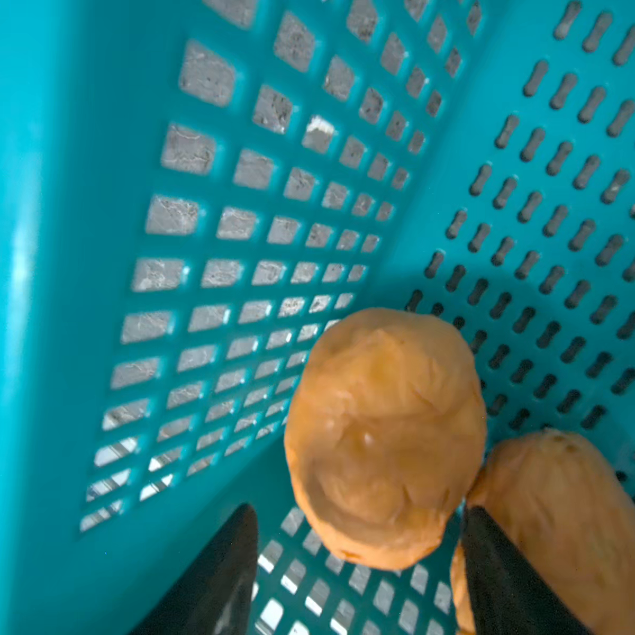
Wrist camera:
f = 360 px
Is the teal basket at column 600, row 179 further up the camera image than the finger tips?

yes

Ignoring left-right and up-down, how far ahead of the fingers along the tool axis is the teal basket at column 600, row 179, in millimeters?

48

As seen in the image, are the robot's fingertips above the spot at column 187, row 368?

no

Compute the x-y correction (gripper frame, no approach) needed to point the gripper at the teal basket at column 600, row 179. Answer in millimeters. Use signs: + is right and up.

[68, 75]

